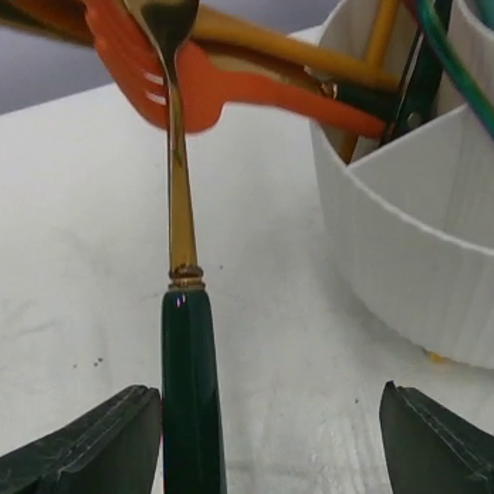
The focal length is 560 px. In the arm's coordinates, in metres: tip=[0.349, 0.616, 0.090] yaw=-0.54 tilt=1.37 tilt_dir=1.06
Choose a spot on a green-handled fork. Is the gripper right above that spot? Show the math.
Green-handled fork: at (162, 4)
Spot straight below the gripper: (291, 461)
Gap right in the picture: about -0.009 m
Gap up in the picture: about 0.056 m
Picture right, in the arm's axes = (cos(yaw), sin(yaw)) = (cos(-0.54), sin(-0.54)) = (0.858, -0.514)
Picture up, in the arm's axes = (-sin(yaw), cos(yaw)) = (0.514, 0.858)
Move = gap right * picture right + gap up * picture up = -0.009 * (0.858, -0.514) + 0.056 * (0.514, 0.858) = (0.021, 0.053) m
Goal = tip + move = (0.349, 0.616) + (0.021, 0.053) = (0.370, 0.669) m
Length of the move = sqrt(0.021^2 + 0.053^2) = 0.057 m
Lined up (within 0.02 m)? 0.057 >= 0.02, so no
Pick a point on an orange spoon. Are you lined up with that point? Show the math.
Orange spoon: at (127, 54)
Spot straight below the gripper: (291, 461)
Gap right in the picture: about -0.015 m
Gap up in the picture: about 0.043 m
Picture right, in the arm's axes = (cos(yaw), sin(yaw)) = (cos(-0.54), sin(-0.54)) = (0.858, -0.514)
Picture up, in the arm's axes = (-sin(yaw), cos(yaw)) = (0.514, 0.858)
Move = gap right * picture right + gap up * picture up = -0.015 * (0.858, -0.514) + 0.043 * (0.514, 0.858) = (0.009, 0.045) m
Goal = tip + move = (0.349, 0.616) + (0.009, 0.045) = (0.358, 0.661) m
Length of the move = sqrt(0.009^2 + 0.045^2) = 0.046 m
Lined up (within 0.02 m)? 0.046 >= 0.02, so no
